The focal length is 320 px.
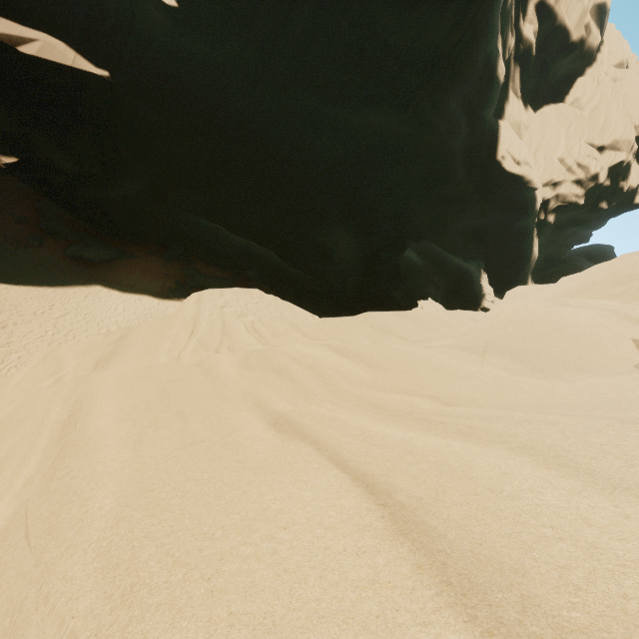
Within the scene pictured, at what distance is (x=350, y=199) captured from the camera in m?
31.4

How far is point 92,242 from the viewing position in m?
26.6

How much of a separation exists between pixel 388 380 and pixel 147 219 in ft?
92.9

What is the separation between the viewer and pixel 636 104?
1905 inches

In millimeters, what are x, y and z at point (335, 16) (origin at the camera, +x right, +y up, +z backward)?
(1166, 21444, -22609)

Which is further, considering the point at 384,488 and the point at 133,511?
the point at 133,511

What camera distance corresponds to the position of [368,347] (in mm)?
5363

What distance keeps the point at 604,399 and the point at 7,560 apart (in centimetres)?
570

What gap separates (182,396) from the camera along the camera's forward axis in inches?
166

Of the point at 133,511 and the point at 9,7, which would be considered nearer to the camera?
the point at 133,511

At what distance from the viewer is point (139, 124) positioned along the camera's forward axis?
23328mm

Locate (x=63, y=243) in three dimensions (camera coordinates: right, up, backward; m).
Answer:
(-20.73, 6.18, -25.86)

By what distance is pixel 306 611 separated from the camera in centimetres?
106

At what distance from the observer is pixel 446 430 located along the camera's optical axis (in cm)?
216

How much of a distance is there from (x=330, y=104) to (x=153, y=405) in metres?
28.6

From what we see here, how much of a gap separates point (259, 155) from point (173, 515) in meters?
28.3

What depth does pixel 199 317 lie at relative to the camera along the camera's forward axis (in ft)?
43.8

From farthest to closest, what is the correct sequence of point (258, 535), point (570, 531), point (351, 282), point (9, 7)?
point (351, 282) → point (9, 7) → point (258, 535) → point (570, 531)

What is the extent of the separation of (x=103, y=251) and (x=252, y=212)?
12.7 m

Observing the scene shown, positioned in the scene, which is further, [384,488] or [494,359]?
[494,359]

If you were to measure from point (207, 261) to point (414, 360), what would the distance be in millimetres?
29475

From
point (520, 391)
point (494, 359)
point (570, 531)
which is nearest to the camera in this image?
point (570, 531)

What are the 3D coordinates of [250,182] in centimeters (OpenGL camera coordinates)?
(-566, 1121, -2608)
